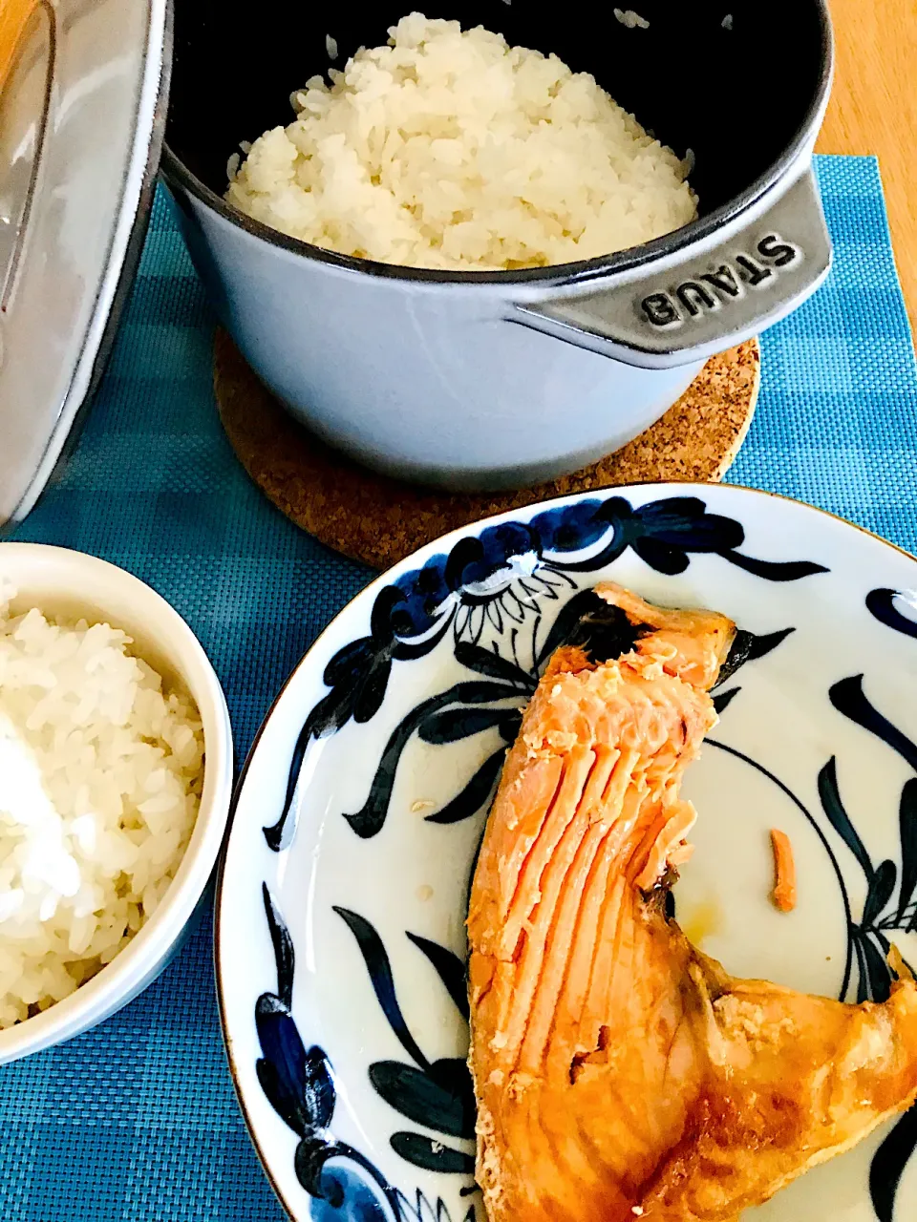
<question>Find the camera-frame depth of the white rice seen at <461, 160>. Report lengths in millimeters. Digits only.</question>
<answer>395</answer>
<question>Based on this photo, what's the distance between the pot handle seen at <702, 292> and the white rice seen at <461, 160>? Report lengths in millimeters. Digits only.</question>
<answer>110</answer>
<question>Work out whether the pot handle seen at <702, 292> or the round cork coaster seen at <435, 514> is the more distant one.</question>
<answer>round cork coaster</answer>
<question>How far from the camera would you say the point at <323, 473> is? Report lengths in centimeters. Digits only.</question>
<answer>42.3</answer>
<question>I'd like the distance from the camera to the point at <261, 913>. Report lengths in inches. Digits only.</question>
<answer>13.7</answer>
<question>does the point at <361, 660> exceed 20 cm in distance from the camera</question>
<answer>Yes.</answer>
